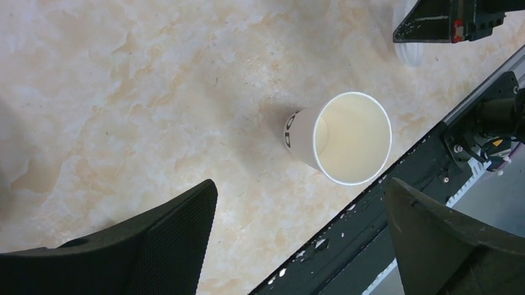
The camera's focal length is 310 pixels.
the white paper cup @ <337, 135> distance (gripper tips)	9.2 inches
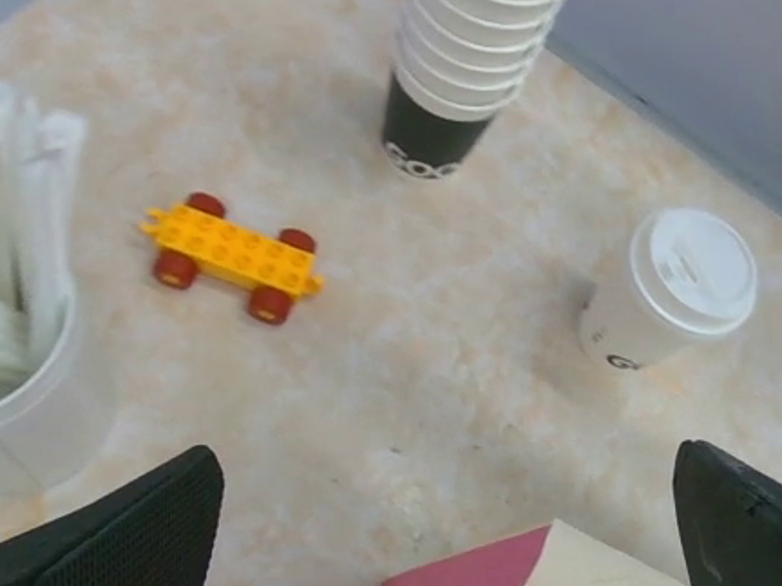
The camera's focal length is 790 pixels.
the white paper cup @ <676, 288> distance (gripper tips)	13.8 inches
